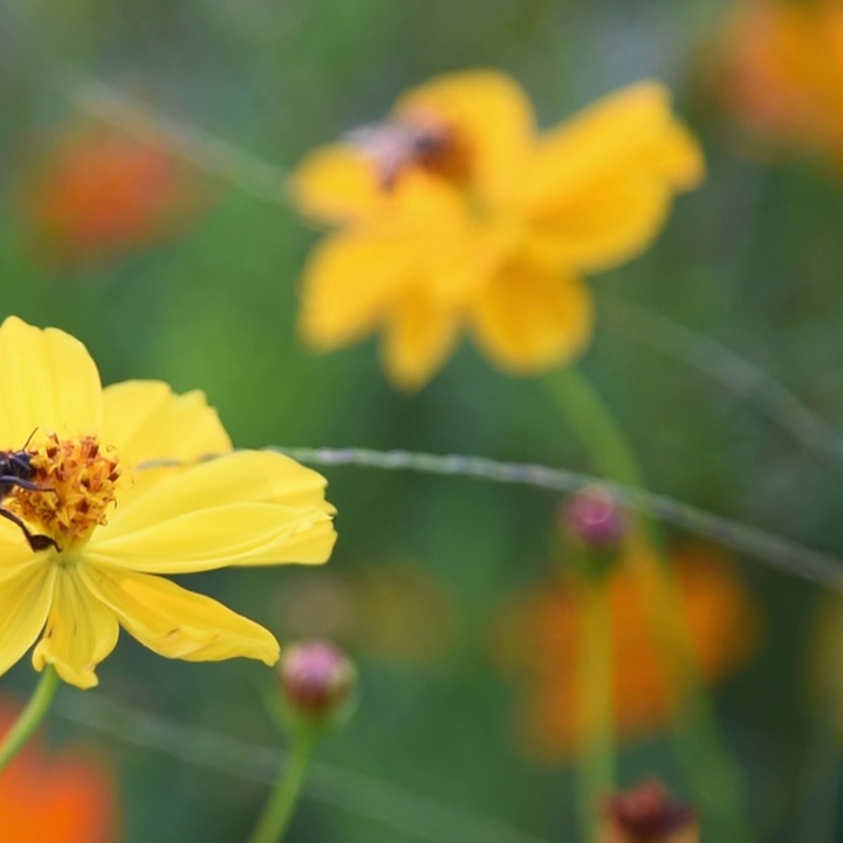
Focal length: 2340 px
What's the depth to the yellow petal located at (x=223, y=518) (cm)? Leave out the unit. 19.9
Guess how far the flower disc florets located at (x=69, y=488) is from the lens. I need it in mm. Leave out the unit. 215
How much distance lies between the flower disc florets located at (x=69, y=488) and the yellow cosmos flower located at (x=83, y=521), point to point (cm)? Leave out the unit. 0.4
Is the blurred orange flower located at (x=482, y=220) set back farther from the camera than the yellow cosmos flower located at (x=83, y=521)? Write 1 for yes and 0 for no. 1
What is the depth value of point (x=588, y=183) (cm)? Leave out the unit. 29.8
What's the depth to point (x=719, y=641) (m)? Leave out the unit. 0.377
